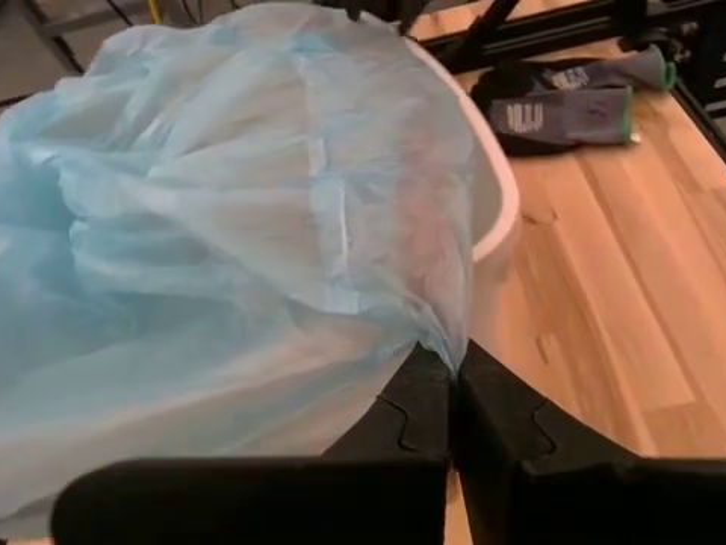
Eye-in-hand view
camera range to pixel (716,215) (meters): 0.449
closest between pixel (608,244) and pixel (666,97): pixel (608,244)
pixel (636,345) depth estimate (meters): 0.397
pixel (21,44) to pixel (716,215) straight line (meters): 4.134
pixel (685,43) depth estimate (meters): 0.639
